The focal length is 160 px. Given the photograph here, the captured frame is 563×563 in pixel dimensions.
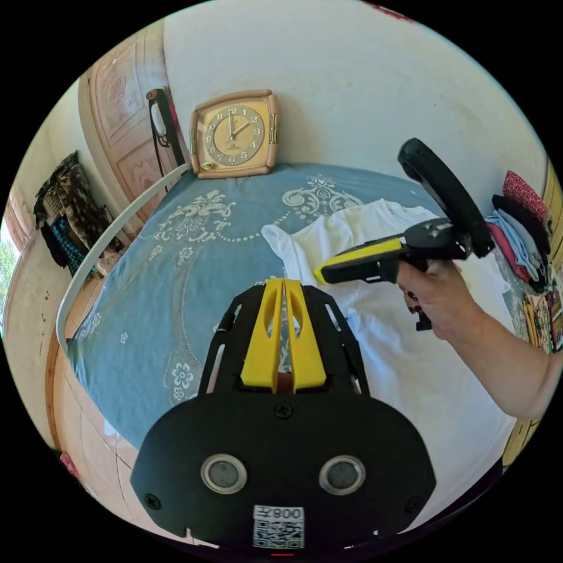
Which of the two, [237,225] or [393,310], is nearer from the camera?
[393,310]

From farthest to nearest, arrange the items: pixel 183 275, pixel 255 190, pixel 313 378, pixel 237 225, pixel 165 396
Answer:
pixel 255 190
pixel 237 225
pixel 183 275
pixel 165 396
pixel 313 378

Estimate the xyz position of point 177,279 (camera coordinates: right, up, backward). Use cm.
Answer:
(-21.7, 1.5, -29.4)

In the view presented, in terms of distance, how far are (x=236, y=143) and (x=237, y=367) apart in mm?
748

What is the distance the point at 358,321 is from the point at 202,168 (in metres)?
0.788

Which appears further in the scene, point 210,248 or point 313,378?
point 210,248

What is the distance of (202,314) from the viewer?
0.826 feet

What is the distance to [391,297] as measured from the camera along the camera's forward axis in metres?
0.244

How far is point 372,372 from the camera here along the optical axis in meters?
0.188

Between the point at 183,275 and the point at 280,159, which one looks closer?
the point at 183,275

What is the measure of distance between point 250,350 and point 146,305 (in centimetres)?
32.6

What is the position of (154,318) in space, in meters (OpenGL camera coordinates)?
(-0.244, -0.059, -0.248)

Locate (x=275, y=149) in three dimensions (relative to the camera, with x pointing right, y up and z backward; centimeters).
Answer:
(-3.4, 49.4, -47.4)

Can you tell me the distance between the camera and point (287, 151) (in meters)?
0.566

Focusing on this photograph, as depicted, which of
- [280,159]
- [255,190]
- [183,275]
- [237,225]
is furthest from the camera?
[280,159]

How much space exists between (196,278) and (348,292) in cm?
27.8

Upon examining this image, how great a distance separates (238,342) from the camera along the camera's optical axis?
0.076 metres

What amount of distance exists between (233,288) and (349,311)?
194mm

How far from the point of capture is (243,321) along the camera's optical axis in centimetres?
8.6

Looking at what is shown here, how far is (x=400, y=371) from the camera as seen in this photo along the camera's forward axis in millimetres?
182

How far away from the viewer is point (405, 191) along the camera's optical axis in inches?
17.76

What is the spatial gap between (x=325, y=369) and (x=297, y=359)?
0.013m

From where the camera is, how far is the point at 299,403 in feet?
0.161
